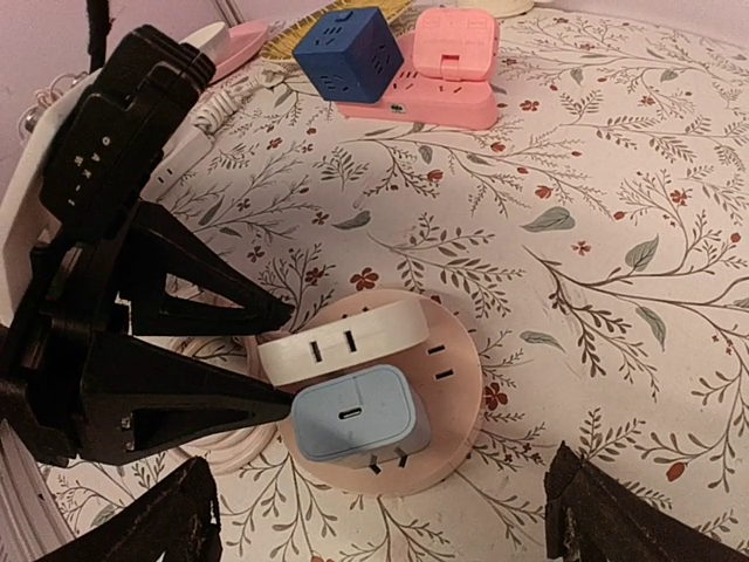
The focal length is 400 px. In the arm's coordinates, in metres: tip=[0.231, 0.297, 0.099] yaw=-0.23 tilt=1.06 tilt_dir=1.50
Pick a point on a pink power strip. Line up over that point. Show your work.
Pink power strip: at (417, 98)
Where the gripper would land: (436, 496)
Offset right in the image ≈ 0.019 m (measured in the arm's xy plane; from this camera angle, the point appears left of the landing spot)
Offset up in the image ≈ 0.266 m
Image right, in the arm's axes = (cos(yaw), sin(yaw)) = (cos(-0.23), sin(-0.23)) = (0.974, -0.228)
Image up, in the arm's axes = (-sin(yaw), cos(yaw)) = (0.228, 0.974)
Move = offset right × image right + offset up × image up = 0.019 × (0.974, -0.228) + 0.266 × (0.228, 0.974) = (0.079, 0.255) m
Goal = tip + move = (0.231, 0.297) + (0.079, 0.255) = (0.310, 0.552) m
Distance to move = √(0.079² + 0.255²) = 0.267 m
Lined up already (within 0.02 m)? 0.267 ≥ 0.02, so no
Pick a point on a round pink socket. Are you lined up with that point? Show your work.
Round pink socket: at (440, 368)
Where the gripper would land: (436, 496)
Offset right in the image ≈ 0.010 m
Offset up in the image ≈ 0.053 m
Image right, in the arm's axes = (cos(yaw), sin(yaw)) = (cos(-0.23), sin(-0.23)) = (0.974, -0.228)
Image up, in the arm's axes = (-sin(yaw), cos(yaw)) = (0.228, 0.974)
Move = offset right × image right + offset up × image up = 0.010 × (0.974, -0.228) + 0.053 × (0.228, 0.974) = (0.022, 0.049) m
Goal = tip + move = (0.231, 0.297) + (0.022, 0.049) = (0.253, 0.346) m
Distance to move = √(0.022² + 0.049²) = 0.054 m
Lined up (within 0.02 m)? 0.054 ≥ 0.02, so no
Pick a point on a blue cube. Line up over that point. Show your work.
Blue cube: at (349, 57)
Where the gripper would land: (436, 496)
Offset right in the image ≈ -0.020 m
Offset up in the image ≈ 0.269 m
Image right, in the arm's axes = (cos(yaw), sin(yaw)) = (cos(-0.23), sin(-0.23)) = (0.974, -0.228)
Image up, in the arm's axes = (-sin(yaw), cos(yaw)) = (0.228, 0.974)
Move = offset right × image right + offset up × image up = -0.020 × (0.974, -0.228) + 0.269 × (0.228, 0.974) = (0.042, 0.267) m
Goal = tip + move = (0.231, 0.297) + (0.042, 0.267) = (0.273, 0.564) m
Distance to move = √(0.042² + 0.267²) = 0.270 m
Lined up already (within 0.02 m)? 0.270 ≥ 0.02, so no
